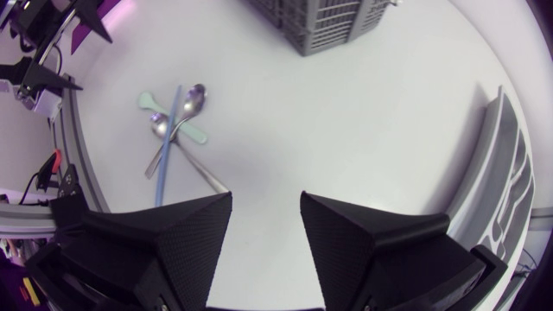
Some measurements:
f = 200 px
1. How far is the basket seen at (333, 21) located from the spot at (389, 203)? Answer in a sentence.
The actual distance between the basket seen at (333, 21) and the spot at (389, 203) is close to 20.5 cm.
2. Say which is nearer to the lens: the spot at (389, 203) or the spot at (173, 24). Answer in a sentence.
Between the spot at (389, 203) and the spot at (173, 24), the one closer to the camera is the spot at (389, 203).
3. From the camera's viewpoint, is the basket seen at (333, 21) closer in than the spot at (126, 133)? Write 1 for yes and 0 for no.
1
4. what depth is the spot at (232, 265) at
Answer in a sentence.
In this image, the depth of the spot at (232, 265) is roughly 18.1 cm.
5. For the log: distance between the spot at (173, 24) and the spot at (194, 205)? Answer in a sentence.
The estimated distance from the spot at (194, 205) to the spot at (173, 24) is 31.9 cm.
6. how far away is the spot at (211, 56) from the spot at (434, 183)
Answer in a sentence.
The spot at (434, 183) and the spot at (211, 56) sit about 33.2 cm from each other.
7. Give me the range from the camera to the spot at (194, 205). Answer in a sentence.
Looking through the camera, the spot at (194, 205) is about 8.5 cm away.
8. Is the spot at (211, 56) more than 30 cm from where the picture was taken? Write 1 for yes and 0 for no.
0
